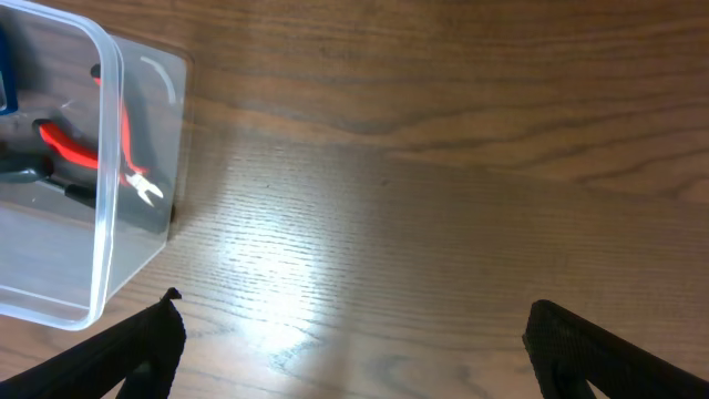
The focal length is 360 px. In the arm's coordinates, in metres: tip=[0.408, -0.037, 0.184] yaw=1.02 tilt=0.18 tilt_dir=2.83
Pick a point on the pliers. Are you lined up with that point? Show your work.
Pliers: at (80, 155)
Going straight down, the gripper lands at: (363, 180)
Gap right in the picture ≈ -0.225 m
Gap up in the picture ≈ 0.019 m
Picture right, in the arm's axes = (cos(yaw), sin(yaw)) = (cos(1.02), sin(1.02)) = (0.523, 0.852)
Picture up, in the arm's axes = (-sin(yaw), cos(yaw)) = (-0.852, 0.523)
Move = gap right × picture right + gap up × picture up = -0.225 × (0.523, 0.852) + 0.019 × (-0.852, 0.523) = (-0.134, -0.182) m
New position = tip + move = (0.408, -0.037) + (-0.134, -0.182) = (0.274, -0.219) m
Distance to move = √((-0.134)² + (-0.182)²) = 0.226 m
Lined up (within 0.02 m)? 0.226 ≥ 0.02, so no
